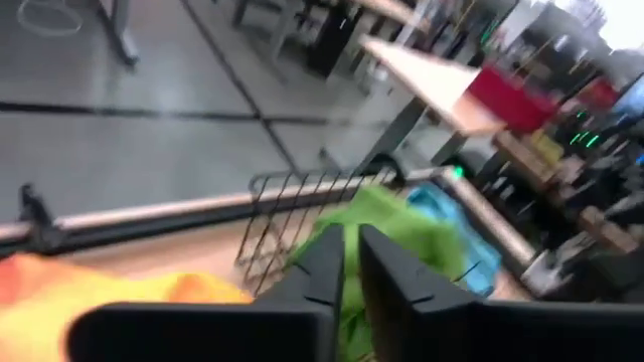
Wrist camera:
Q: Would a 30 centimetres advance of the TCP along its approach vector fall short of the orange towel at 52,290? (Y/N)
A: N
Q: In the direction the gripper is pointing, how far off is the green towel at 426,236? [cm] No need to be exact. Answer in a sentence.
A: Along the tool axis, the green towel at 426,236 sits beyond the tool tip by 17 centimetres.
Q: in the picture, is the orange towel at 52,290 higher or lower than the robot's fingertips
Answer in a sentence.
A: In the picture, the orange towel at 52,290 appears lower than the robot's fingertips.
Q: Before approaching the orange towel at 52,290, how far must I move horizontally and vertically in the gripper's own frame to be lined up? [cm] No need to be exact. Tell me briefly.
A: Go 25 centimetres to the left and 13 centimetres down.
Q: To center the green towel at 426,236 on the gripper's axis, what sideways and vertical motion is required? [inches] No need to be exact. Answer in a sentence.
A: Move the gripper 3 inches to the right and 4 inches down.
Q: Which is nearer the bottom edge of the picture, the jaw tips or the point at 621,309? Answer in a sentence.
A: The point at 621,309 is nearer the bottom of the picture than the jaw tips.
